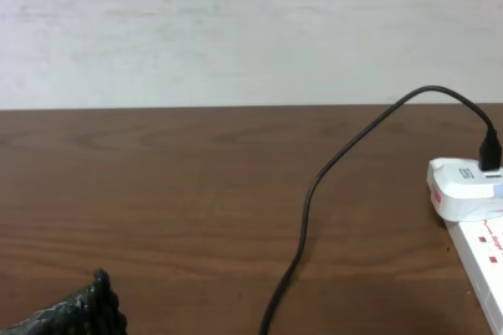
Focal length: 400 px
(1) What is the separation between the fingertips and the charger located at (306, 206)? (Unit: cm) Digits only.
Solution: 29.7
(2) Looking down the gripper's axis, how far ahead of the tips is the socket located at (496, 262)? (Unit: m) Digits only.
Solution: 0.166
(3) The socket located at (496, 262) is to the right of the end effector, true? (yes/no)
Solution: yes
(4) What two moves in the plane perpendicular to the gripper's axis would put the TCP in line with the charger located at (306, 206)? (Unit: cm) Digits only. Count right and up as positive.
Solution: -0.7, -12.5
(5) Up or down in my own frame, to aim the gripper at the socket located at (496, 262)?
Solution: down
